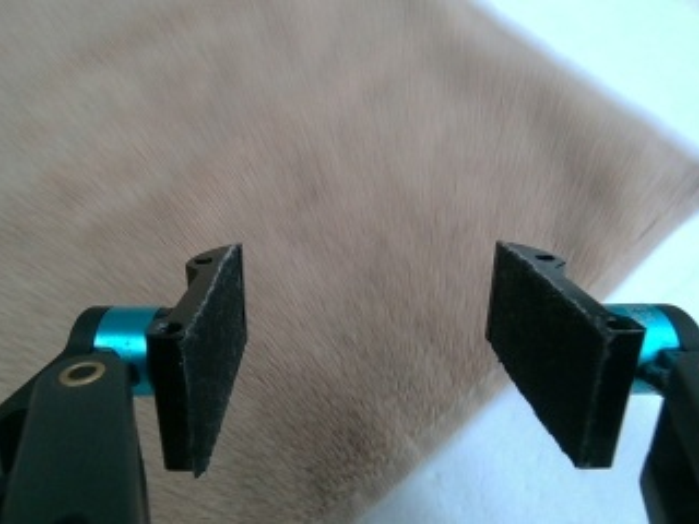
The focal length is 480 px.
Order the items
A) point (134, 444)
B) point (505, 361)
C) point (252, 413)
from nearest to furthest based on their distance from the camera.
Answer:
point (134, 444) → point (505, 361) → point (252, 413)

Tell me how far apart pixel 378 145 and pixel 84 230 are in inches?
4.37

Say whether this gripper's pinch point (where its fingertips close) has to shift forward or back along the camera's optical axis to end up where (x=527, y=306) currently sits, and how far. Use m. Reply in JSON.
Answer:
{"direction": "back", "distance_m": 0.022}

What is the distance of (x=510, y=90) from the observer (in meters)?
0.193

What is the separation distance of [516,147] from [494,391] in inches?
3.62

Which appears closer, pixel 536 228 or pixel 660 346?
pixel 660 346

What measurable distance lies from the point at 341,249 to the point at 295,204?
2.4 centimetres

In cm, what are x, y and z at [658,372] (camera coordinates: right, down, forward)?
(4.7, 1.7, 7.6)

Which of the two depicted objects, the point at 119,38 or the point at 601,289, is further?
the point at 119,38

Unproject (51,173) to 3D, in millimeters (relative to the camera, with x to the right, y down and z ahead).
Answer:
(-113, -33, 171)

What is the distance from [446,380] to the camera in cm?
14.3

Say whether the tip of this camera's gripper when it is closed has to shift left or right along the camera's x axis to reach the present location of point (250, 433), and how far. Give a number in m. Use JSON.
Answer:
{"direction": "left", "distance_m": 0.030}

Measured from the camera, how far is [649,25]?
21.1 centimetres

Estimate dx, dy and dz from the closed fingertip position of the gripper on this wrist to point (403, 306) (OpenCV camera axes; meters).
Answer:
(0.015, 0.008, 0.040)

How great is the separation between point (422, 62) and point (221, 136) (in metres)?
0.088

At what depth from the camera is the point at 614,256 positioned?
0.163 meters

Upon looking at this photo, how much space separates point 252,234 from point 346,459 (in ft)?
0.256

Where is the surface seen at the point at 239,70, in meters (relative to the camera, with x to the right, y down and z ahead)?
(-0.046, -0.079, 0.194)

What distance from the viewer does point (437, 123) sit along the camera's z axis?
0.185 metres

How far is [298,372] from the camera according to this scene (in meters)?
0.143

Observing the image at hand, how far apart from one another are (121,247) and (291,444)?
0.088m

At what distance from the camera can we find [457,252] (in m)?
0.162

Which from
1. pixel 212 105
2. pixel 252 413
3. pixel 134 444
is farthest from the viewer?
pixel 212 105

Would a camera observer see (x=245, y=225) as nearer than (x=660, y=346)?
No

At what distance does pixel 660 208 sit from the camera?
17.1 centimetres

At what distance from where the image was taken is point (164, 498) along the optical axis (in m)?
0.127

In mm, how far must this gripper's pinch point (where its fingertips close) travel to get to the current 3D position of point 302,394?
45
